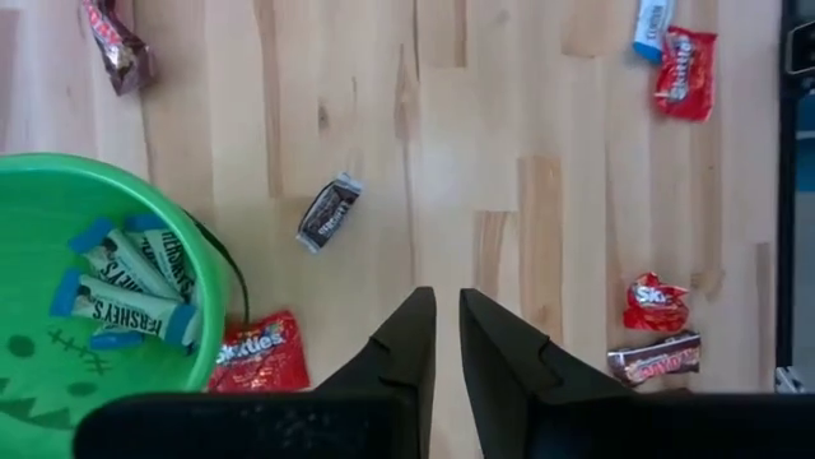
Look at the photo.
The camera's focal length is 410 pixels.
(1) Need to know how long the small dark sweet located at (321, 222) is before moving on.
A. 1.6 inches
B. 2.6 inches
Solution: B
